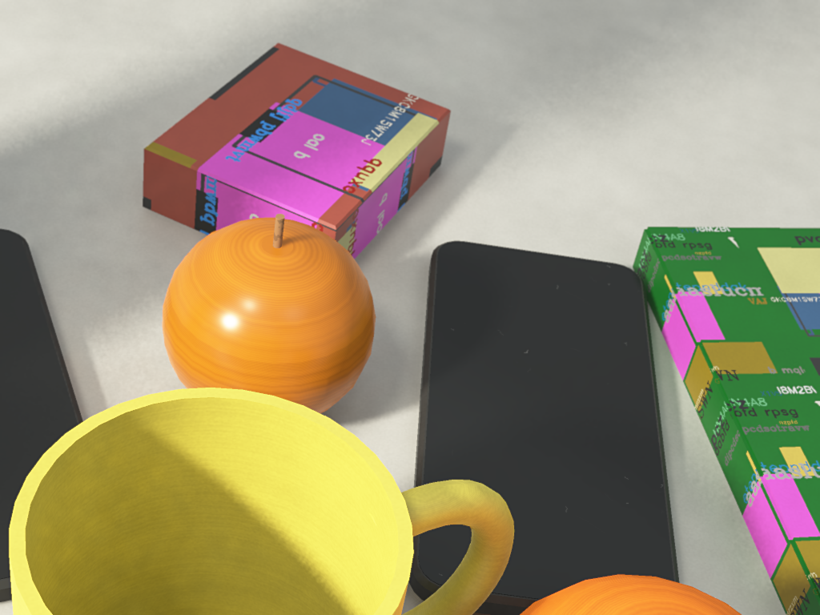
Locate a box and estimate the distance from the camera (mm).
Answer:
(296, 150), 481 mm

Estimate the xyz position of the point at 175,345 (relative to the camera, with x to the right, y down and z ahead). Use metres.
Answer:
(-0.065, 0.011, 0.393)

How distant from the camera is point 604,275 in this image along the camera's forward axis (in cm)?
48.2

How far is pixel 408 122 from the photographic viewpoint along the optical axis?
19.85 inches

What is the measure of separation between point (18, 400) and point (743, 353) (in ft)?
0.723

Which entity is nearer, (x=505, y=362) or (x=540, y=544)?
(x=540, y=544)

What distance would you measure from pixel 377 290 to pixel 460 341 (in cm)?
4.1

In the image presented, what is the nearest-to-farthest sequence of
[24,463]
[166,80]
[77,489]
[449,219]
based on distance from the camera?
[77,489], [24,463], [449,219], [166,80]

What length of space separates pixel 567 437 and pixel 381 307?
0.268 ft

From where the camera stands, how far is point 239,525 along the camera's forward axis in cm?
33.5

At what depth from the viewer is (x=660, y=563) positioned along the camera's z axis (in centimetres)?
38.8

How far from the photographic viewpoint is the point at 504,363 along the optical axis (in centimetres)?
44.1

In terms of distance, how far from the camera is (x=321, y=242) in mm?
400

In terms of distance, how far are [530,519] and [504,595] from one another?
1.12 inches

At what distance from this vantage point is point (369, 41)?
0.594 metres

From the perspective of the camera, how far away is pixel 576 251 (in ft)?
1.653

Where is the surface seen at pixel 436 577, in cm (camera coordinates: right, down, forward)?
(0.7, 7.1, 37.3)

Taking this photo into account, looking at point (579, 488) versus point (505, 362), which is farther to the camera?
point (505, 362)
